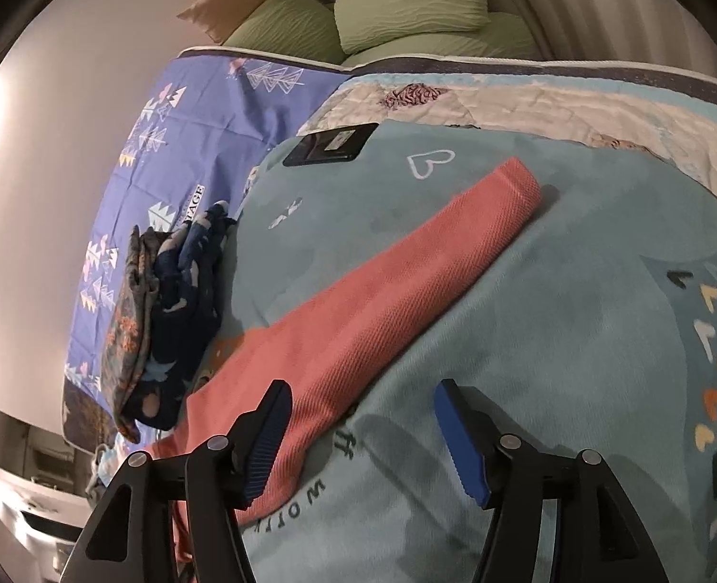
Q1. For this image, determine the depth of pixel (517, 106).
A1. 205 millimetres

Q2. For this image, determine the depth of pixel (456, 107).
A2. 255 millimetres

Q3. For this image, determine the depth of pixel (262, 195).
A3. 378 millimetres

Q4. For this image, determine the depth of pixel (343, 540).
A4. 93 millimetres

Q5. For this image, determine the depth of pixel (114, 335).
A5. 222 millimetres

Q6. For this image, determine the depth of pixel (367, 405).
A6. 126 millimetres

